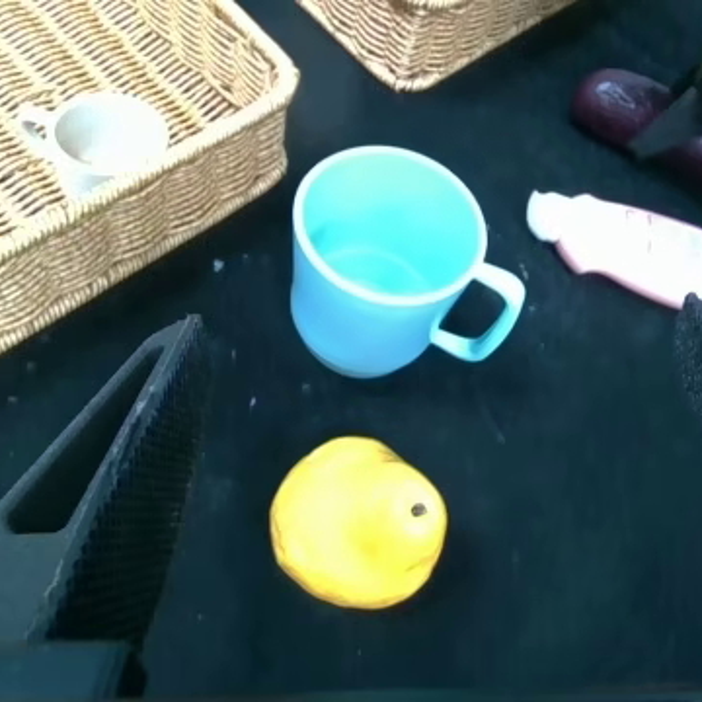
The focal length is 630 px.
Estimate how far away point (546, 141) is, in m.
0.434
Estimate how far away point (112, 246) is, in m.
0.301
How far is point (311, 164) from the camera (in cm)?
38.4
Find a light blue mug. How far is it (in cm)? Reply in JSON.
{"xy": [389, 213], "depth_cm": 30.4}
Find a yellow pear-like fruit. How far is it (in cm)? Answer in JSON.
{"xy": [357, 513], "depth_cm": 23.4}
